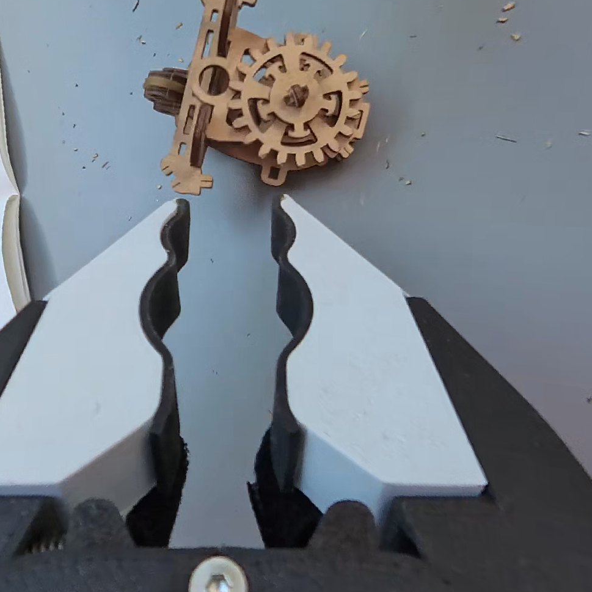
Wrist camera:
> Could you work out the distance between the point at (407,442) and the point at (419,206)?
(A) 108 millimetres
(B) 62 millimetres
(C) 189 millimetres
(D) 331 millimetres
(A) 108 millimetres
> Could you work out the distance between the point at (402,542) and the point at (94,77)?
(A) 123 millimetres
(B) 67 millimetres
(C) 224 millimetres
(C) 224 millimetres
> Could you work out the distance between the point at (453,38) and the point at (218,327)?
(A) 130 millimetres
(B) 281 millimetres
(A) 130 millimetres
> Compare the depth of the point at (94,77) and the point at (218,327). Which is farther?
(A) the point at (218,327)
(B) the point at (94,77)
(B) the point at (94,77)
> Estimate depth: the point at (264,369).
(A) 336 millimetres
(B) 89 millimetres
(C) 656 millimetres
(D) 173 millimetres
(D) 173 millimetres
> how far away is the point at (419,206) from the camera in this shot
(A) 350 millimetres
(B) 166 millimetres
(B) 166 millimetres
